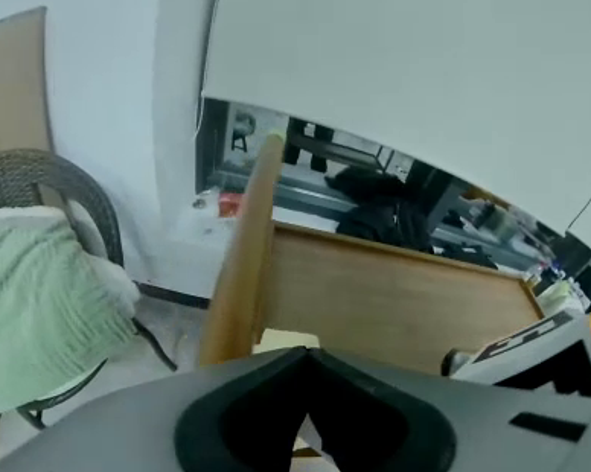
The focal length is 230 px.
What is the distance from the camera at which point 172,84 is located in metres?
0.43

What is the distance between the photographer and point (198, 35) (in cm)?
42.7

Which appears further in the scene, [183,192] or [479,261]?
[479,261]

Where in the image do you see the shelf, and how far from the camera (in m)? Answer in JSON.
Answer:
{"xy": [405, 302], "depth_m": 0.319}

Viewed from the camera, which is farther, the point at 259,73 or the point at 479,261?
the point at 479,261

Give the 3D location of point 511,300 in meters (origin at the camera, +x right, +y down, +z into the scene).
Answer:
(0.468, 0.142, 0.376)

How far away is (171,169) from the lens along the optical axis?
1.840 ft

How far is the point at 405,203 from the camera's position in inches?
31.70

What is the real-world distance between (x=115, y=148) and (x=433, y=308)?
72.9 cm

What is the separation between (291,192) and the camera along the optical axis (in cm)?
89.2

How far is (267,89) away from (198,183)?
406mm

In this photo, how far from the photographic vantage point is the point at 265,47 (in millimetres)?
471

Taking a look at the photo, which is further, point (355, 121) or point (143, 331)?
point (355, 121)

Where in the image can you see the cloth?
(285,341)

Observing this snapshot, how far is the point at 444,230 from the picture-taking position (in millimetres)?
1001

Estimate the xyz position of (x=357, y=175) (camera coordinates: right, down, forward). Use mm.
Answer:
(279, -275, 1004)

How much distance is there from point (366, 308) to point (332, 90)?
1.735 ft

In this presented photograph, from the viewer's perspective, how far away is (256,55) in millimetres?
483

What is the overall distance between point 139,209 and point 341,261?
1.816 ft
